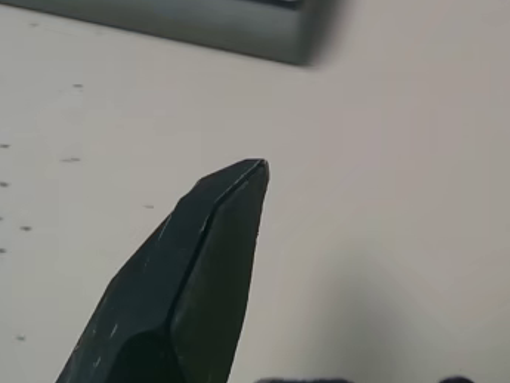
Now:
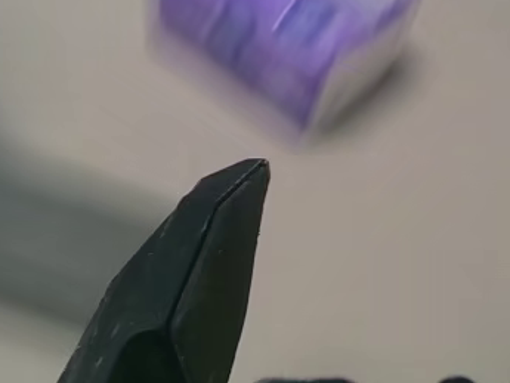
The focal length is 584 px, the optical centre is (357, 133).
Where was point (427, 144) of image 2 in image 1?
out of view
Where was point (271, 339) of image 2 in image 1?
[404, 38]
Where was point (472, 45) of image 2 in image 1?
out of view
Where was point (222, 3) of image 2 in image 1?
out of view
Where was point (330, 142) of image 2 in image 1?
out of view
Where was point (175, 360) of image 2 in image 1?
on the gripper
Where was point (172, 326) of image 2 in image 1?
on the gripper
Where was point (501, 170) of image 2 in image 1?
out of view
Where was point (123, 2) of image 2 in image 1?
out of view
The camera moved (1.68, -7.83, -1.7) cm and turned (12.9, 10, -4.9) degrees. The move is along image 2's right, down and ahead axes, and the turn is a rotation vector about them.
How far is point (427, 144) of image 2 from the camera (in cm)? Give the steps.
In image 1: out of view, so can't triangulate
Depth ≈ 38.1 cm
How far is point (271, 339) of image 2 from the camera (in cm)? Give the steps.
In image 1: (404, 38)
Lens distortion: small
Corrected for the turn = (404, 38) rotated by (-12.9, -10, 4.9) degrees = (304, 170)
Parallax in y = 170 - 339 = -169 px
Pixels from centre = 170 - 133 = 37 px
Depth = (focal length · move down - pixels from centre · move ahead) / parallax = (584 · (-7.83) - 37 · (-1.7)) / (-169) = (-4572.72 - (-62.9)) / (-169) = -4509.82 / (-169) = 26.7 cm
